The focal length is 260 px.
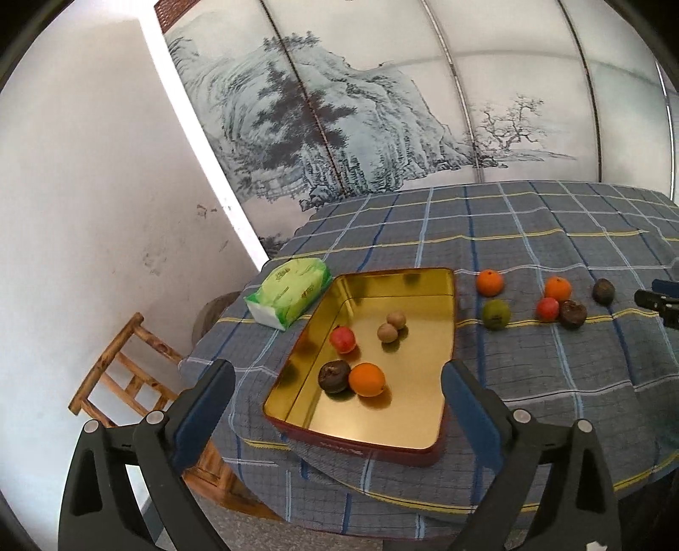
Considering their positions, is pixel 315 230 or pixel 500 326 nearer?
pixel 500 326

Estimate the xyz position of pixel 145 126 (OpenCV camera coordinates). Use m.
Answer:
(-0.787, -0.660, 0.694)

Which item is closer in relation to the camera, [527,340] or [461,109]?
[527,340]

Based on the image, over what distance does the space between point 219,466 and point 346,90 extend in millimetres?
1196

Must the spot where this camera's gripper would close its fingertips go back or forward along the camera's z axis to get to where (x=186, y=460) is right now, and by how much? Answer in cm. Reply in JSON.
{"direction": "back", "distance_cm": 7.3}

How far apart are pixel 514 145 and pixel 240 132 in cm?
99.9

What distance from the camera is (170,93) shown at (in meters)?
0.744

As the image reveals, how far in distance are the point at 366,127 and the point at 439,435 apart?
87.3 cm

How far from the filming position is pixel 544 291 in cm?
27.8

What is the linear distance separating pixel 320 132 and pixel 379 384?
2.782ft

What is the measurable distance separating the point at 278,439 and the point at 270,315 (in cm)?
19.1

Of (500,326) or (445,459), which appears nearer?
(445,459)

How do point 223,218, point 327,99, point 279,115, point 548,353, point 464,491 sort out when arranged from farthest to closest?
1. point 223,218
2. point 279,115
3. point 327,99
4. point 548,353
5. point 464,491

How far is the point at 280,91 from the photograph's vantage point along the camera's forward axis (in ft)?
2.348

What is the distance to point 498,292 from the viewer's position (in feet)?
1.006

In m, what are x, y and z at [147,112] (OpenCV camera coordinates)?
(-0.795, -0.738, 0.683)

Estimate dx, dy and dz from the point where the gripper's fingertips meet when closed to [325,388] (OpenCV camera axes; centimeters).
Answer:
(-1.4, 7.8, 14.8)

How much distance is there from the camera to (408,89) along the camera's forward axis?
0.627m

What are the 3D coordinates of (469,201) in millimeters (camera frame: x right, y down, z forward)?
(326, -214, 565)

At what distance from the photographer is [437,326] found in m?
0.315

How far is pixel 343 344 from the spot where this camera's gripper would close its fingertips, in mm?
189

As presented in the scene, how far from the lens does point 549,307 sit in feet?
0.760

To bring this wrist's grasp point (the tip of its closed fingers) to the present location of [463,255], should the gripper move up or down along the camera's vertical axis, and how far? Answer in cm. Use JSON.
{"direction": "up", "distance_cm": 9.0}

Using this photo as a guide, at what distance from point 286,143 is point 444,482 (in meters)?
1.025

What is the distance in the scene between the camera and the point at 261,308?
15.79 inches

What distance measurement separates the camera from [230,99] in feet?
2.487

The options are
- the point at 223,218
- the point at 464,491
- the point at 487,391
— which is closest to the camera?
the point at 487,391
